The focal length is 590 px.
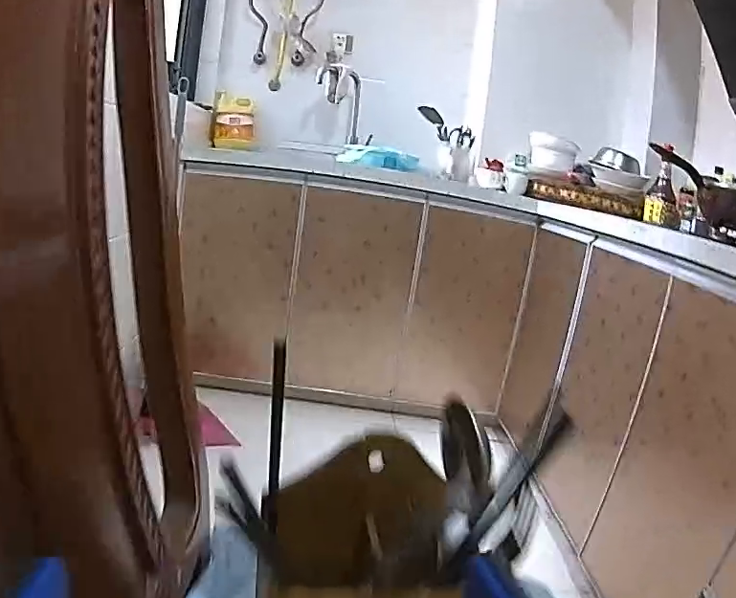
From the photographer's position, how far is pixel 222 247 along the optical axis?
5.971ft

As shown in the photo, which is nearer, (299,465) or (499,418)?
(299,465)

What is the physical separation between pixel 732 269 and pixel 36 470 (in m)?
1.02

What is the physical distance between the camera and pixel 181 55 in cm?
201.6

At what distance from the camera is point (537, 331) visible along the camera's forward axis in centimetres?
174.9

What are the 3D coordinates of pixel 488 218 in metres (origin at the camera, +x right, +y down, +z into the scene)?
(0.385, -0.260, 1.841)

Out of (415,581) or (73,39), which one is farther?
(415,581)

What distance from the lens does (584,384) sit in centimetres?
139.6

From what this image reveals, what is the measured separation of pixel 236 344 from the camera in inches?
74.71

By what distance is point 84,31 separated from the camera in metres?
0.27

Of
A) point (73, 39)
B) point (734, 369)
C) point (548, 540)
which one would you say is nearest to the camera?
point (73, 39)

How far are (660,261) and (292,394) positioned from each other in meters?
1.26

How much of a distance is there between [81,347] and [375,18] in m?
2.18

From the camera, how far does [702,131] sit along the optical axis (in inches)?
69.73

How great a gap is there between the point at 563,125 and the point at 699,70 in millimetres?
585

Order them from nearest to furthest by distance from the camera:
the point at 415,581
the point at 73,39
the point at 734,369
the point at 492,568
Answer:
the point at 492,568, the point at 73,39, the point at 415,581, the point at 734,369

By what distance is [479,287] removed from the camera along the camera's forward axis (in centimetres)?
188.5

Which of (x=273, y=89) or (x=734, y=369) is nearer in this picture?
(x=734, y=369)

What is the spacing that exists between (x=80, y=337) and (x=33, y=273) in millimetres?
54

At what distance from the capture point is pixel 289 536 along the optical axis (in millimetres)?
357

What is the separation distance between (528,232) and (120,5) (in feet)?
5.42

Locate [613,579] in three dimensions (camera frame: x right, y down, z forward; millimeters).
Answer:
(536, 545, 1050)

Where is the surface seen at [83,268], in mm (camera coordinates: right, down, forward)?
(-139, -19, 269)
